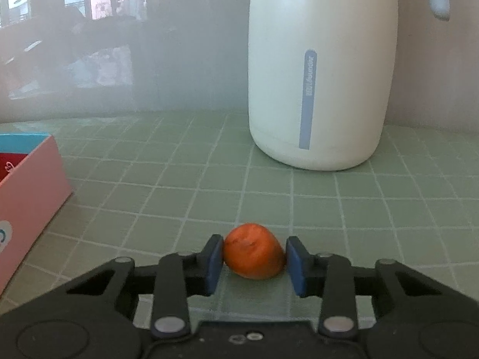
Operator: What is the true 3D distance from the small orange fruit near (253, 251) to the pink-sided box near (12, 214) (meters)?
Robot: Close to 0.166 meters.
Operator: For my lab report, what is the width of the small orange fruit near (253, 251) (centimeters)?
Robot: 3.5 centimeters or so.
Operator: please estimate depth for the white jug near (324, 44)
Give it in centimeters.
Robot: Depth: 18.0 centimeters.
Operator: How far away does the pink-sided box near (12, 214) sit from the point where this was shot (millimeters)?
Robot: About 143 millimeters.
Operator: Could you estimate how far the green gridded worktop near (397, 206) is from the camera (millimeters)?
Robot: About 201 millimeters.
